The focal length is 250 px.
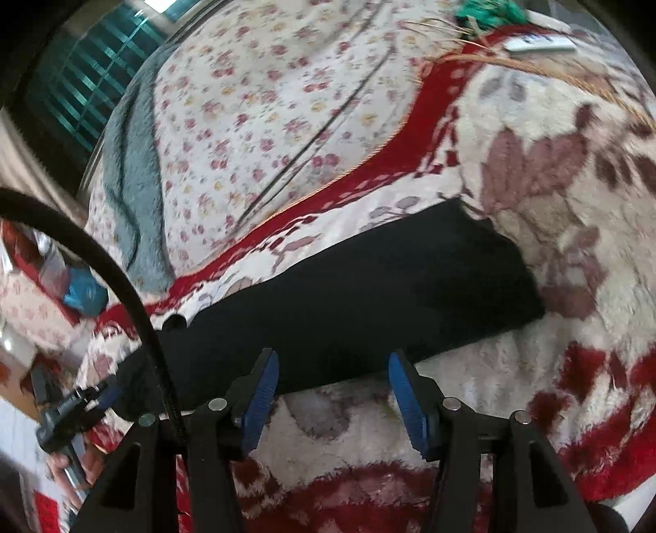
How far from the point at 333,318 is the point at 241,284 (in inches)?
7.57

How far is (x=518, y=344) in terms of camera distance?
0.114 metres

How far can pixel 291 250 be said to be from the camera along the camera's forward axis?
1.000ft

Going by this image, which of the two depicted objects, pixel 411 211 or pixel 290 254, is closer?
pixel 411 211

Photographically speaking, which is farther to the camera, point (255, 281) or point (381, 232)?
point (255, 281)

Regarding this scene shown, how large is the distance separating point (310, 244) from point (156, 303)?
660 mm

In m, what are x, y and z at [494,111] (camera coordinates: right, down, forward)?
(0.152, -0.166, 0.152)

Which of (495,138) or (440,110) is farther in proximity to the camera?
(440,110)

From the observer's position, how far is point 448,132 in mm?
240

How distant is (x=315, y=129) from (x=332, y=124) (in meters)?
0.031

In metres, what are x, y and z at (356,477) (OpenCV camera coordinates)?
(0.016, 0.113, 0.121)

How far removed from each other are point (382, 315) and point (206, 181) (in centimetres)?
51.3

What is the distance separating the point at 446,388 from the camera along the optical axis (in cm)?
12.4

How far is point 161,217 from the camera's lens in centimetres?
53.9

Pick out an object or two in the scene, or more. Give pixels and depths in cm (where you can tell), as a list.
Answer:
- white remote (541, 43)
- pants (368, 295): 16.4 cm
- black cable (103, 262)

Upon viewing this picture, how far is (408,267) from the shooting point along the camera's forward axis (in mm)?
159

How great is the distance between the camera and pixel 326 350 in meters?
0.166

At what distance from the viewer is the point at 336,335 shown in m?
0.165
